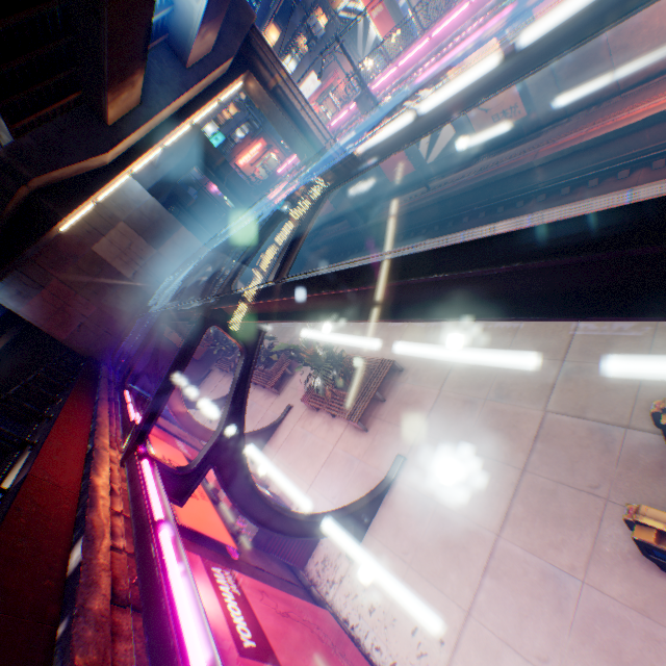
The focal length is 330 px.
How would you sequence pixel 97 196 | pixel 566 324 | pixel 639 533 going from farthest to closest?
1. pixel 97 196
2. pixel 566 324
3. pixel 639 533

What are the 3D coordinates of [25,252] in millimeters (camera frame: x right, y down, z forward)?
(-14349, -3763, 15539)

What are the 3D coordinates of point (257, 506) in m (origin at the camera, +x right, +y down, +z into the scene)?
(-1.62, 3.71, 7.13)

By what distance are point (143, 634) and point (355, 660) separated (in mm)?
4571

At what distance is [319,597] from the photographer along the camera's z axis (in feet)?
27.4

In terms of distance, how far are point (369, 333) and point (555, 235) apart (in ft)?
45.0

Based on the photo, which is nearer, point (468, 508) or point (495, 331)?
point (468, 508)

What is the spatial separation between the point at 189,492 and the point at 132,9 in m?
14.8

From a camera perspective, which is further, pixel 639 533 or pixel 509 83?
pixel 639 533

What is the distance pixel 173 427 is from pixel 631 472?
1807 cm

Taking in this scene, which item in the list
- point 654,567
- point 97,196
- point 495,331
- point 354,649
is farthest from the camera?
point 97,196

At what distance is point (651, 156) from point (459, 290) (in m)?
16.4

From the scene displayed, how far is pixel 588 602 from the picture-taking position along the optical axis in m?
5.45

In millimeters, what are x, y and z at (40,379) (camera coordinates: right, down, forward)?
(-11484, 1815, 13055)

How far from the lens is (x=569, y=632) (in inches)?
211

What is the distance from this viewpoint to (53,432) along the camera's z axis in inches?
293

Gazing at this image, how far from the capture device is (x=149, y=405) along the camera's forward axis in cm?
596

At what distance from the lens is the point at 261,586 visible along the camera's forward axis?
6641 mm

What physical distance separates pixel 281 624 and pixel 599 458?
675 centimetres

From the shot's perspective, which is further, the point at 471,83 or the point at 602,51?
the point at 602,51

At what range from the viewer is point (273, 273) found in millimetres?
7273

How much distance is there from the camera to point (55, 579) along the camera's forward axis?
12.4 feet

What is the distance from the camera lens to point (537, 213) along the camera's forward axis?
516 inches
